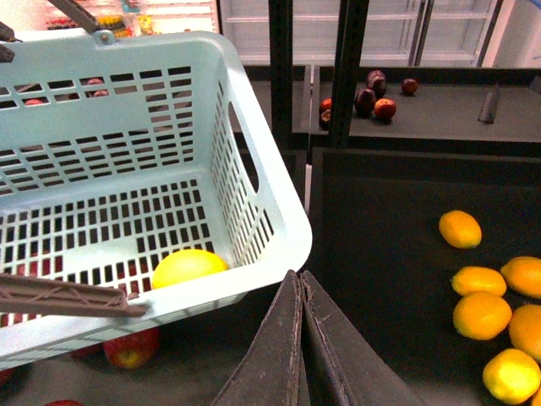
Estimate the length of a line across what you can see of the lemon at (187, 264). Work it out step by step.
Physical size ~ 7.2 cm
Endpoints: (153, 273), (218, 256)
Apparent size = sqrt((218 - 153)**2 + (273 - 256)**2) = 67 px
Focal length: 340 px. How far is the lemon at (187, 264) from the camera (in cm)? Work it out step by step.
Distance = focal length * physical size / apparent size = 340 * 7.2 / 67 = 36.5 cm
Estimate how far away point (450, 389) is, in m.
0.442
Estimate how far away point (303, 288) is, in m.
0.088
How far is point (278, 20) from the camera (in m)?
0.740
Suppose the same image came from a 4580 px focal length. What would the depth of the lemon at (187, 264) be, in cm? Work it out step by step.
Distance = focal length * physical size / apparent size = 4580 * 7.2 / 67 = 492.2 cm
